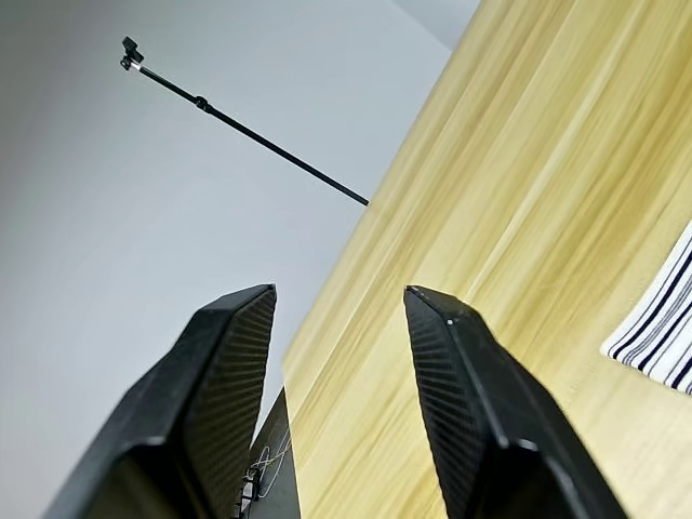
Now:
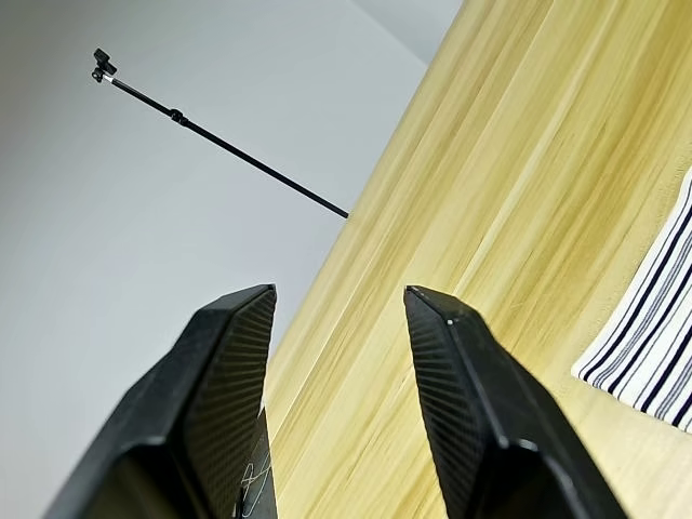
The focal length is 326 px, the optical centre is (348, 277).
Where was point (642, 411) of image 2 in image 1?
[673, 387]
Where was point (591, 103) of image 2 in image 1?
[628, 81]
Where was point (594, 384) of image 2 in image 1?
[623, 361]
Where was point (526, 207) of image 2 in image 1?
[556, 187]
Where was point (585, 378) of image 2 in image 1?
[614, 356]
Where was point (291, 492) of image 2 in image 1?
[311, 467]
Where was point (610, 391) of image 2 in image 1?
[640, 368]
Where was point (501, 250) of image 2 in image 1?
[529, 232]
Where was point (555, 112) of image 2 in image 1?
[589, 91]
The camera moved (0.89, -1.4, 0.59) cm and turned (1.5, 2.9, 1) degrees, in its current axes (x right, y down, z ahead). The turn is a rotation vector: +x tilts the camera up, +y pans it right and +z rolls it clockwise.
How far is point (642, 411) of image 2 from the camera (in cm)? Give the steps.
Same point in image 1: (673, 387)
Lens distortion: small
Without the rotation = (673, 387) rotated by (-1.5, -2.9, -1) degrees = (646, 386)
Shift in y = 386 - 411 = -25 px
Pixels from centre = 386 - 277 = 109 px
Depth = (focal length * move down - pixels from centre * move ahead) / shift = (326 * (-1.4) - 109 * 0.59) / (-25) = (-456.4 - 64.31) / (-25) = -520.71 / (-25) = 20.8 cm
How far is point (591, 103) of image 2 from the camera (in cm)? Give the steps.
Same point in image 1: (628, 81)
Lens distortion: small
Without the rotation = (628, 81) rotated by (-1.5, -2.9, -1) degrees = (594, 96)
Shift in y = 96 - 103 = -7 px, too small to triangulate
Depth by eye ~ 35.8 cm
